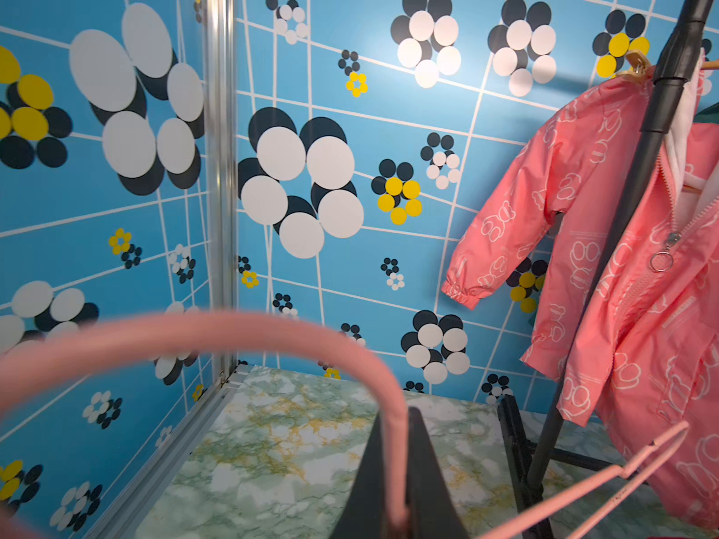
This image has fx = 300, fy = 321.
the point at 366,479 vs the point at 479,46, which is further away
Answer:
The point at 479,46, I'd say.
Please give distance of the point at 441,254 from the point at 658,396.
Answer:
Roughly 36.8 cm.
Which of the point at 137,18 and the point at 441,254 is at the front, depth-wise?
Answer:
The point at 137,18, it seems.
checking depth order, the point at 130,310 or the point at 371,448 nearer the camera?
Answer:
The point at 371,448 is the nearer one.
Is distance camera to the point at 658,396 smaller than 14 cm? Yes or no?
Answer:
No.
